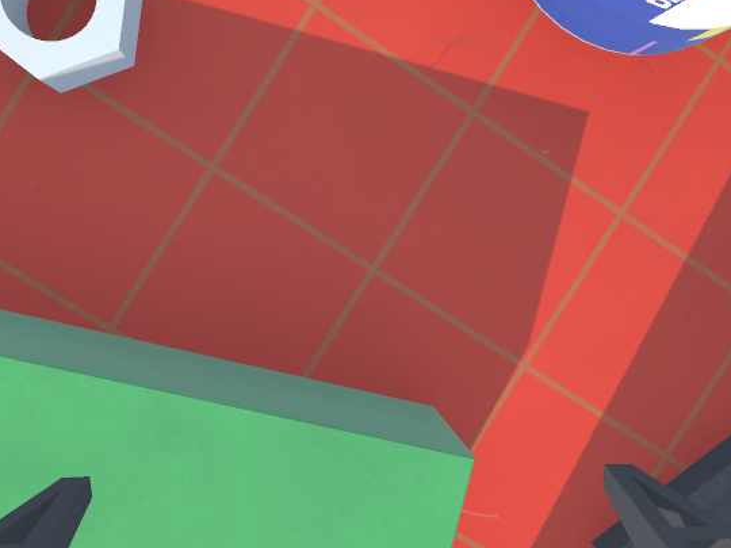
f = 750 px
how far apart the block at (x=191, y=472) and the nut at (x=72, y=56)
I get 3.7 in.
Which sits further from the lens, the block at (x=191, y=472) or the spot at (x=301, y=305)?
Looks like the spot at (x=301, y=305).
Compared with the spot at (x=715, y=395), is the spot at (x=4, y=357) farther from the camera? Return a boolean.
false
Which lies at the greater depth: the nut at (x=72, y=56) or the spot at (x=558, y=117)?
My answer is the spot at (x=558, y=117).
